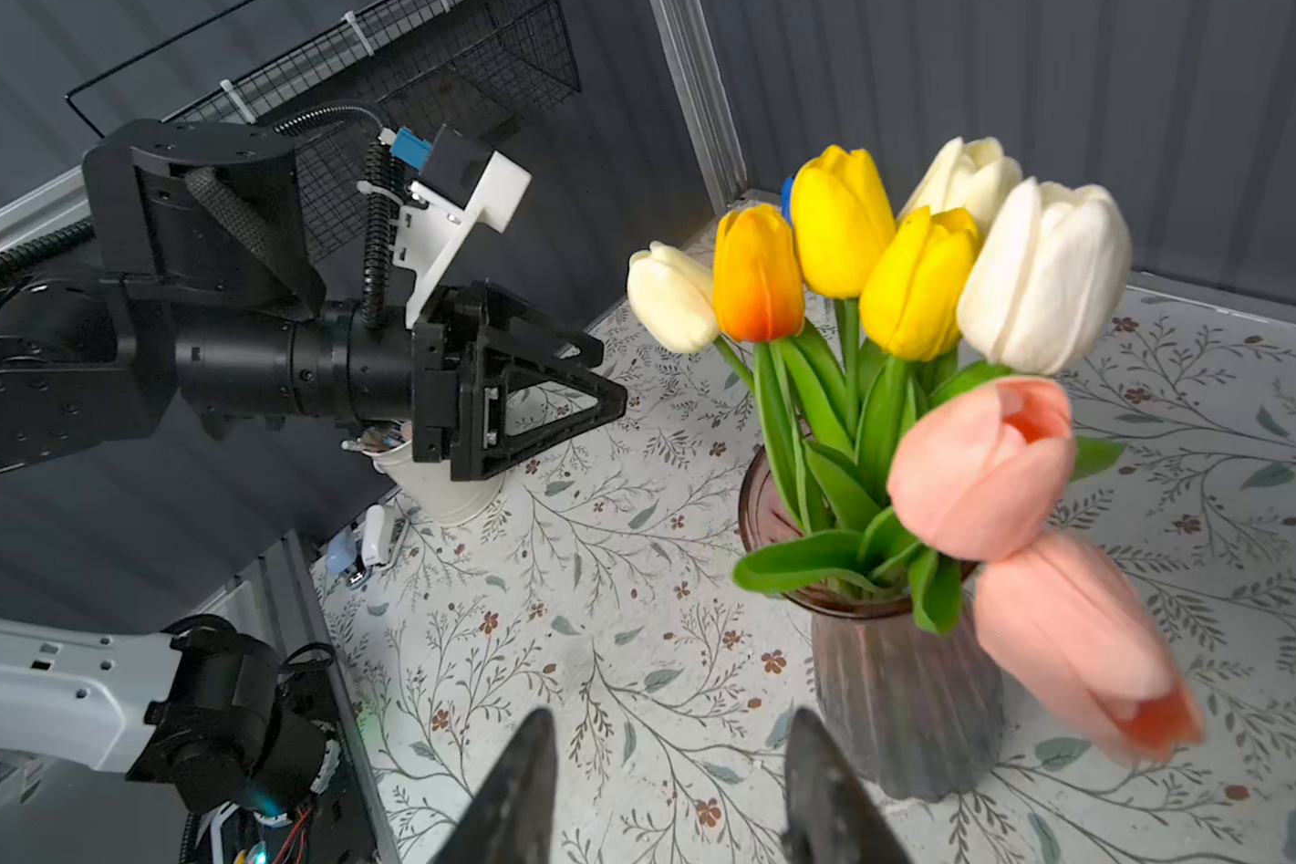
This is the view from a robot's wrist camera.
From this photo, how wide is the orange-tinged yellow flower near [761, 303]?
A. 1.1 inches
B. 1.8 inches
A.
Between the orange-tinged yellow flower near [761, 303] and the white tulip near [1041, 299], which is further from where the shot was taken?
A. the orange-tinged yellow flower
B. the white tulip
A.
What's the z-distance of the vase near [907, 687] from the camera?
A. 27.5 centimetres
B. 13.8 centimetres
A.
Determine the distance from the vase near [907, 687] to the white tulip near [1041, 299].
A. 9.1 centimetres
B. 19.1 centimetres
B.
